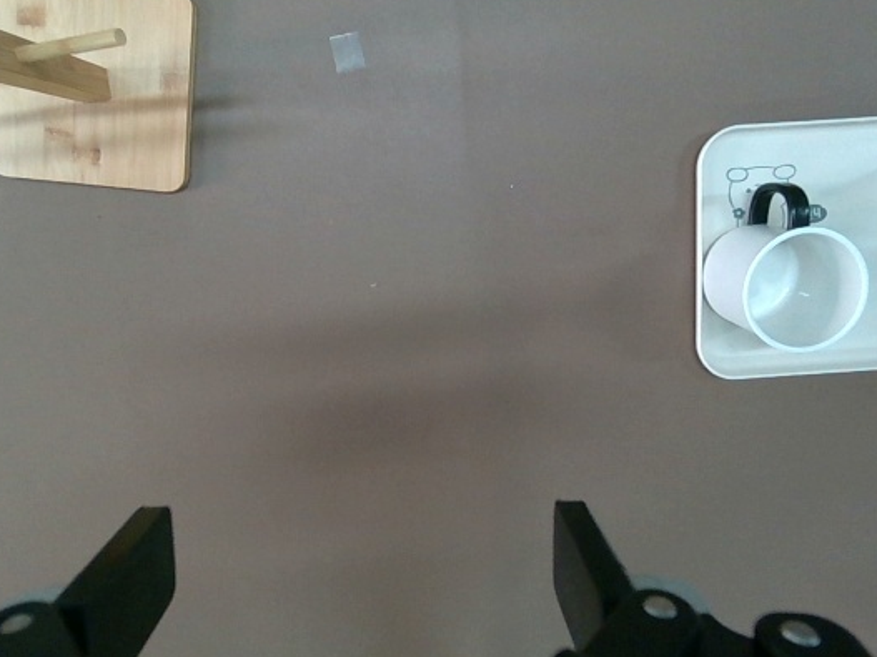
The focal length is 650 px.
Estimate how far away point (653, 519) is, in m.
0.589
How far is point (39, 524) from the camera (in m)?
0.584
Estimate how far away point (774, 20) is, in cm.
52.7
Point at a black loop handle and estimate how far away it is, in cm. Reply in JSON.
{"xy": [792, 193], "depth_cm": 48.1}
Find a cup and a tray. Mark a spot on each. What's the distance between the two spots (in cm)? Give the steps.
Cup: pixel (792, 285), depth ≈ 56.0 cm
Tray: pixel (841, 160), depth ≈ 54.4 cm
Difference across the image ≈ 11.1 cm
Depth difference = 56.0 − 54.4 = 1.6 cm
Distance = √(difference across the image² + depth difference²) = √(11.1² + 1.6²) = 11.2 cm
